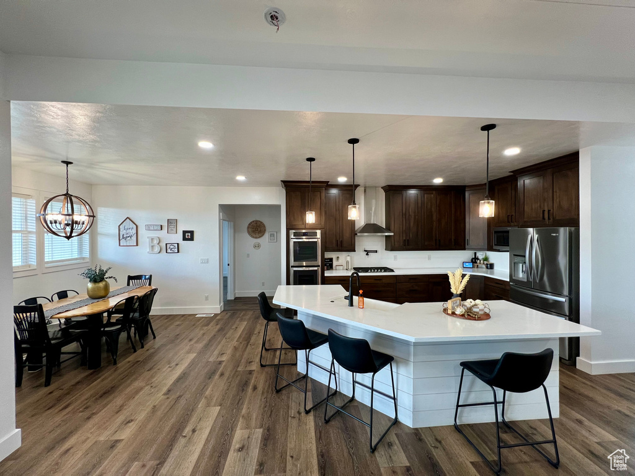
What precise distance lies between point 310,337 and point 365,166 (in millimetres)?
2504

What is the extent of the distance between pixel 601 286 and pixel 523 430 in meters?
2.03

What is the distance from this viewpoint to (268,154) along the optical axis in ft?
11.0

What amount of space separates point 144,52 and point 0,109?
43.2 inches

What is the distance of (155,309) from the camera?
5.61 m

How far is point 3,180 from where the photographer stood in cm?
196

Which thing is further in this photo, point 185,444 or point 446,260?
point 446,260

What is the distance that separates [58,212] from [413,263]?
6.76 metres

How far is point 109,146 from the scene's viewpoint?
309cm

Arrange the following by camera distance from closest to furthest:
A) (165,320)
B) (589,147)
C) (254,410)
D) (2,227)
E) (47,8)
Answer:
(47,8)
(2,227)
(254,410)
(589,147)
(165,320)

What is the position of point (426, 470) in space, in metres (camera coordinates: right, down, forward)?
(0.74, 1.57, 1.86)

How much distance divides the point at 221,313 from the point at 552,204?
5.86 metres

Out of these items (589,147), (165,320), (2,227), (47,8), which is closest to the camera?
(47,8)

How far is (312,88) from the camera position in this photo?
2055 mm

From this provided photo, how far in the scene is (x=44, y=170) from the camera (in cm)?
419

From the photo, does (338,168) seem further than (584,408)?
Yes

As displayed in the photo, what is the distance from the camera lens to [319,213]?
5211mm

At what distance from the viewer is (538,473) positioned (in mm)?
1832

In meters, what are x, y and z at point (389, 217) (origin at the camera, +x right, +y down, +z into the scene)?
(1.48, -0.43, 5.65)

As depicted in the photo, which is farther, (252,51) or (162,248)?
(162,248)

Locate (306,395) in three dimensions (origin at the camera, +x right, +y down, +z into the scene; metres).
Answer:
(-0.11, 1.51, 2.63)

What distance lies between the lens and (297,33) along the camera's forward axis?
65.1 inches

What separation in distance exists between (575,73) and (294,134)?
7.36 feet
